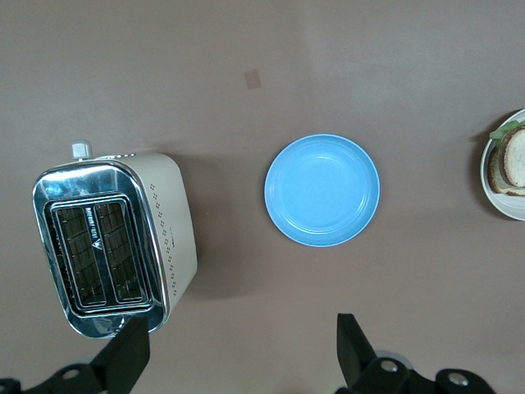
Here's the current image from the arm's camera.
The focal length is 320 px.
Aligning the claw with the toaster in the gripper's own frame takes 7.8 inches to the left and 0.5 inches up.
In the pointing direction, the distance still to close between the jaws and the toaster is 10.7 inches.
